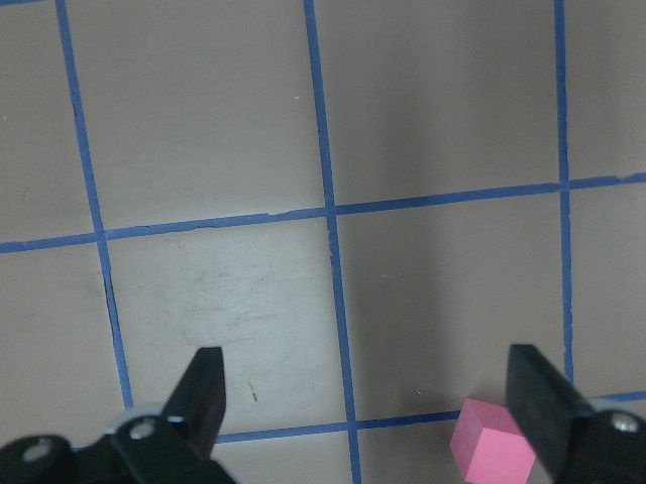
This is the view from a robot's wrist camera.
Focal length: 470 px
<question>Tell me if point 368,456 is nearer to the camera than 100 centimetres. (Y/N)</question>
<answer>Y</answer>
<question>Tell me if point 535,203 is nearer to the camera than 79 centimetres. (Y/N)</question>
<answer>Y</answer>
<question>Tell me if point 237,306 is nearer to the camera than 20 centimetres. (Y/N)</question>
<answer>N</answer>
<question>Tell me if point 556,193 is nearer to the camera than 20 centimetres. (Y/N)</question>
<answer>N</answer>
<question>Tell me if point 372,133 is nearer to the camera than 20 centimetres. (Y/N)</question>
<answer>N</answer>
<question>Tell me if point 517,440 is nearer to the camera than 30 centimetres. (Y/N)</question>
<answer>N</answer>
